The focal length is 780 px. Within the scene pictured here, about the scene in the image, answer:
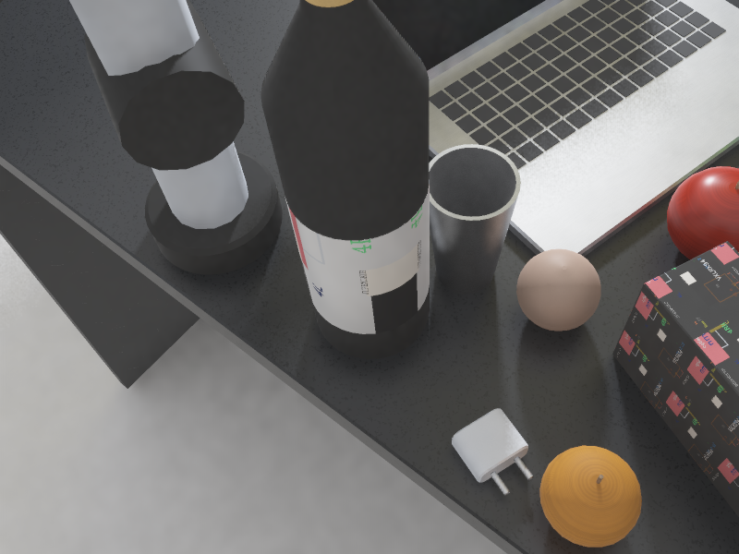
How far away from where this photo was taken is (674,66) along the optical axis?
0.702 m

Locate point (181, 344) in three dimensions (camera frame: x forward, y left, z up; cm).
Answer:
(149.7, 36.0, -13.0)

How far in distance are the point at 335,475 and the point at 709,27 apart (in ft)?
3.021

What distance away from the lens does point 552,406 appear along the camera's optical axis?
55.2 centimetres

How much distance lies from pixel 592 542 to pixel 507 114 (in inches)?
14.54

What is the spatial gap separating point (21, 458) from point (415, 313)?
1.107m

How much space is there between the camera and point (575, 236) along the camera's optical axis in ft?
2.009

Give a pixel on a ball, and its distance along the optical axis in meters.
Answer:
[559, 290], 0.538 meters

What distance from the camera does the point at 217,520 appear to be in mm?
1314

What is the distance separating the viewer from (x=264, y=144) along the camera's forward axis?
701 mm

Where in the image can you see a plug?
(491, 447)

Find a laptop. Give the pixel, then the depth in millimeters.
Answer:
[580,100], 687 millimeters

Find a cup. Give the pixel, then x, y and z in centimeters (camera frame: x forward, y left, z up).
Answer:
[470,194], at (57.7, -7.5, 6.1)

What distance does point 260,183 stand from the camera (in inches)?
24.88

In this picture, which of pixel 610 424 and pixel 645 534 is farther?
pixel 610 424

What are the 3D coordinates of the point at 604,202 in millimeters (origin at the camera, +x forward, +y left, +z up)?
(628, -189, 60)

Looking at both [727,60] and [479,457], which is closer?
[479,457]

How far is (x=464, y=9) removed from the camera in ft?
2.314

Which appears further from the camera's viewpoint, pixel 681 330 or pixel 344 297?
pixel 344 297

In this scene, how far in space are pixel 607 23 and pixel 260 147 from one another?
13.65 inches

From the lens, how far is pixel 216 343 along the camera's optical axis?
149.4cm
